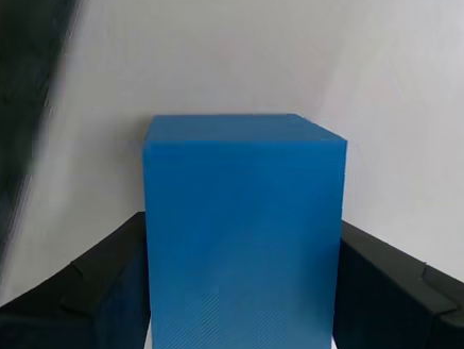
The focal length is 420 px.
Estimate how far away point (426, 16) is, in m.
0.10
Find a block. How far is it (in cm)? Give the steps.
Pixel: (244, 188)
Endpoints: (149, 263), (337, 263)
Size in the image = 337 − 149 = 188 px
Physical size ≈ 3.9 cm
Depth = focal length × physical size / size in the image = 420 × 3.9 / 188 = 8.7 cm
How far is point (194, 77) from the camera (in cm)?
10.9
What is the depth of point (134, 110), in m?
0.11
